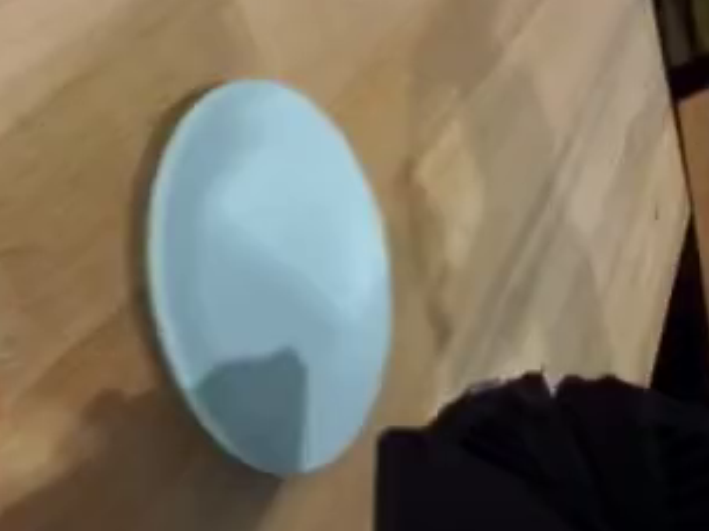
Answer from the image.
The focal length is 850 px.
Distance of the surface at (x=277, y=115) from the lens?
257 mm

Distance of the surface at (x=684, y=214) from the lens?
841 mm

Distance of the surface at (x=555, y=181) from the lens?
507 mm

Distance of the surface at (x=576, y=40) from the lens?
570 mm

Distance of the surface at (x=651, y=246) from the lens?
707 mm

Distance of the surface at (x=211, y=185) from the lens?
230 mm

